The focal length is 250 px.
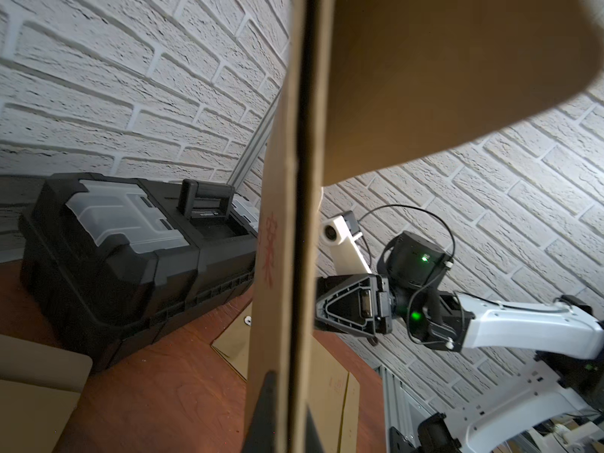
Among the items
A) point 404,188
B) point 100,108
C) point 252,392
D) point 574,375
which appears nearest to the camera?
point 252,392

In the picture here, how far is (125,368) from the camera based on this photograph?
33.6 cm

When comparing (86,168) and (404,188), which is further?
(404,188)

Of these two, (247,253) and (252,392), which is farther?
(247,253)

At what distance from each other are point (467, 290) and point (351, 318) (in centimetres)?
58.3

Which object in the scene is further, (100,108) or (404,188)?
(404,188)

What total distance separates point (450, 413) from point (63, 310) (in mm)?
658

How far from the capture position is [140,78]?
0.396m

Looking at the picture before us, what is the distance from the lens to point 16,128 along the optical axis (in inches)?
11.79

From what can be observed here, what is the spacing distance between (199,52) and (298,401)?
55.0 cm

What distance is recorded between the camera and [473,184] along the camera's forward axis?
0.695 metres

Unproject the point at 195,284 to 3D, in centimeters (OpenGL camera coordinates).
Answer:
(-15.1, -7.7, -34.7)

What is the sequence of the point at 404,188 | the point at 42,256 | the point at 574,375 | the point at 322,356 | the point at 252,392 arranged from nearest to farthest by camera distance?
the point at 252,392, the point at 42,256, the point at 574,375, the point at 322,356, the point at 404,188

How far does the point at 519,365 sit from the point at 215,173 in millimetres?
979

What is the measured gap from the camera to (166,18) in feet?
1.233

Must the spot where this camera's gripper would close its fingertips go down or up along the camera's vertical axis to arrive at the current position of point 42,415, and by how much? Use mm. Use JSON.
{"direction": "down", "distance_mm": 122}

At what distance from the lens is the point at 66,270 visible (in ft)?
0.887

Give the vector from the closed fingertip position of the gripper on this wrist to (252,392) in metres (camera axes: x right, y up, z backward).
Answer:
(-0.014, -0.012, -0.010)

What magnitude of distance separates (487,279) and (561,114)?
39.2cm

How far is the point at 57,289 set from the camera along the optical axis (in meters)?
0.280

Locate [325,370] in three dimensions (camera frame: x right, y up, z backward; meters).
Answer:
(0.055, -0.333, -0.625)

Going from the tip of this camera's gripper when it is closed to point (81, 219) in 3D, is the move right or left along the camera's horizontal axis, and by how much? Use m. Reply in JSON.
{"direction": "left", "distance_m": 0.242}

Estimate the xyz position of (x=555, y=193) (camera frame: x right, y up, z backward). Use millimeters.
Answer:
(597, 72, -652)

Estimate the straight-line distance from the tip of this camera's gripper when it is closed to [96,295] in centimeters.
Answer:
27.4

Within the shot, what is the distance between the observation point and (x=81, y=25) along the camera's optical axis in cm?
29.7

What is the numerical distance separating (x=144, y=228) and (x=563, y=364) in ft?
2.100

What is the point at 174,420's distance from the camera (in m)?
0.330
